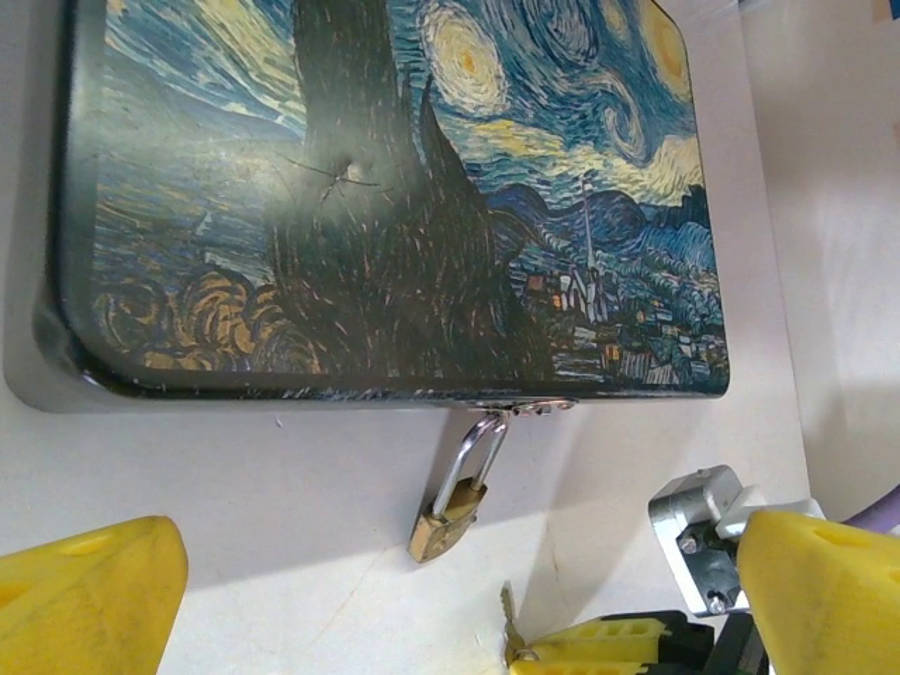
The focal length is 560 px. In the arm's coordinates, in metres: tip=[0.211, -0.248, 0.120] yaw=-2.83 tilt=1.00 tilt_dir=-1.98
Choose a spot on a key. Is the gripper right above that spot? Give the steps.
Key: pixel (511, 625)
Spot straight below the gripper: (212, 512)
Gap right in the image ≈ 0.136 m
Gap up in the image ≈ -0.055 m
Image right, in the arm's axes = (cos(yaw), sin(yaw)) = (cos(-2.83), sin(-2.83)) = (-0.952, -0.307)
Image up, in the arm's axes = (-sin(yaw), cos(yaw)) = (0.307, -0.952)
Move = gap right × image right + gap up × image up = 0.136 × (-0.952, -0.307) + (-0.055) × (0.307, -0.952) = (-0.146, 0.011) m
Goal = tip + move = (0.211, -0.248) + (-0.146, 0.011) = (0.065, -0.237) m
Distance to move = √((-0.146)² + 0.011²) = 0.146 m
Lined up (within 0.02 m)? 0.146 ≥ 0.02, so no
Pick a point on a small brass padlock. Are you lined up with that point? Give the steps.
Small brass padlock: pixel (447, 523)
Spot straight below the gripper: (212, 512)
Gap right in the image ≈ 0.074 m
Gap up in the image ≈ -0.006 m
Image right, in the arm's axes = (cos(yaw), sin(yaw)) = (cos(-2.83), sin(-2.83)) = (-0.952, -0.307)
Image up, in the arm's axes = (-sin(yaw), cos(yaw)) = (0.307, -0.952)
Move = gap right × image right + gap up × image up = 0.074 × (-0.952, -0.307) + (-0.006) × (0.307, -0.952) = (-0.072, -0.017) m
Goal = tip + move = (0.211, -0.248) + (-0.072, -0.017) = (0.139, -0.265) m
Distance to move = √((-0.072)² + (-0.017)²) = 0.074 m
Lined up (within 0.02 m)? 0.074 ≥ 0.02, so no
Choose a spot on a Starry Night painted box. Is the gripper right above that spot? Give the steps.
Starry Night painted box: pixel (395, 197)
Spot straight below the gripper: (212, 512)
Gap right in the image ≈ -0.001 m
Gap up in the image ≈ 0.071 m
Image right, in the arm's axes = (cos(yaw), sin(yaw)) = (cos(-2.83), sin(-2.83)) = (-0.952, -0.307)
Image up, in the arm's axes = (-sin(yaw), cos(yaw)) = (0.307, -0.952)
Move = gap right × image right + gap up × image up = -0.001 × (-0.952, -0.307) + 0.071 × (0.307, -0.952) = (0.023, -0.067) m
Goal = tip + move = (0.211, -0.248) + (0.023, -0.067) = (0.234, -0.315) m
Distance to move = √(0.023² + (-0.067)²) = 0.071 m
Lined up (within 0.02 m)? 0.071 ≥ 0.02, so no
